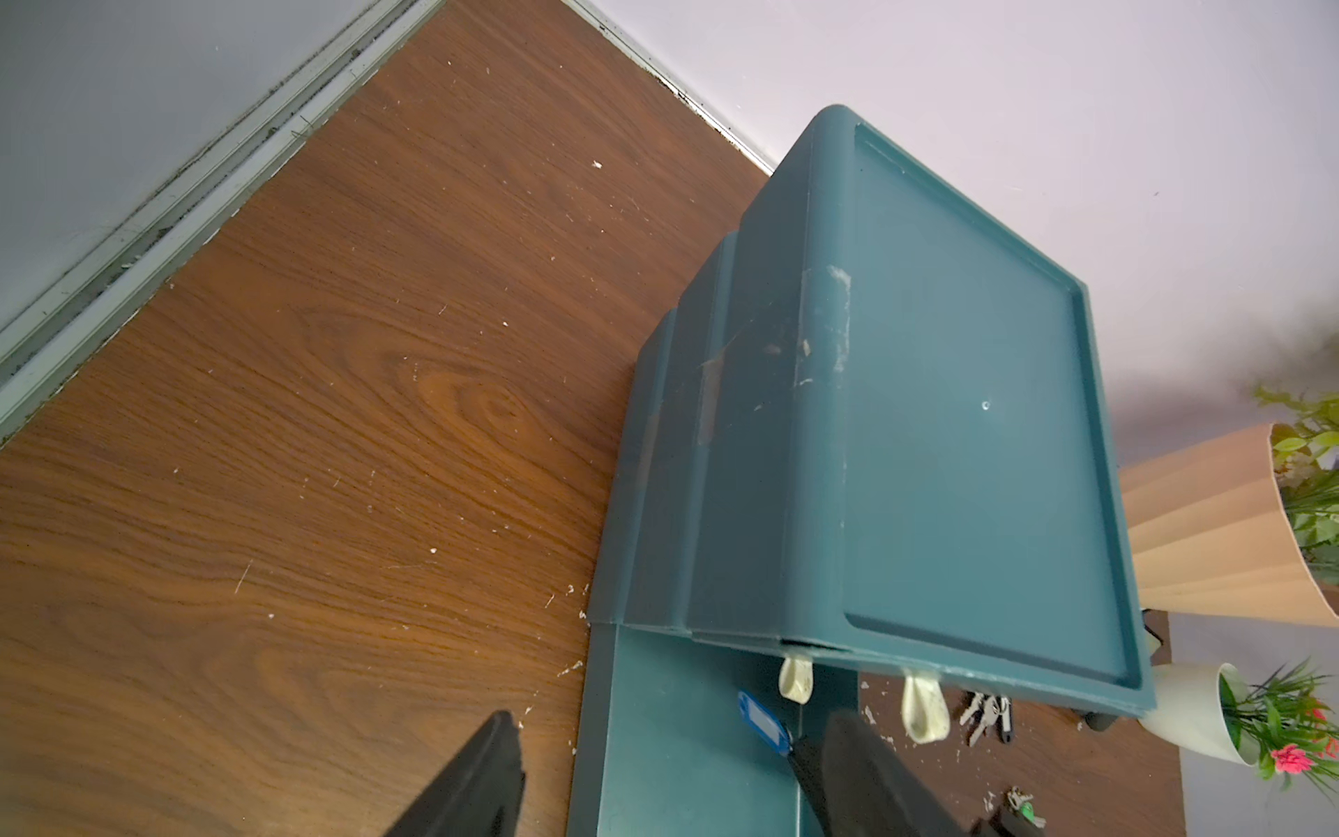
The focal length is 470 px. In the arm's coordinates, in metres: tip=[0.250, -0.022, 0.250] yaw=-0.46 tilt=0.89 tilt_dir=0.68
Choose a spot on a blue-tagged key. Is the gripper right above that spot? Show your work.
Blue-tagged key: at (769, 722)
Where the gripper would land: (498, 652)
Error right in the picture: about 0.192 m
Error up in the picture: about -0.050 m
Picture right, in the arm's axes = (cos(yaw), sin(yaw)) = (cos(-0.46), sin(-0.46)) = (0.896, -0.444)
Picture up, in the arm's axes = (-sin(yaw), cos(yaw)) = (0.444, 0.896)
Move = error right * picture right + error up * picture up = 0.192 * (0.896, -0.444) + (-0.050) * (0.444, 0.896) = (0.150, -0.130) m
Goal = tip + move = (0.250, -0.022) + (0.150, -0.130) = (0.400, -0.152) m
Distance to move = sqrt(0.150^2 + (-0.130)^2) = 0.198 m
Lined up (within 0.02 m)? 0.198 >= 0.02, so no
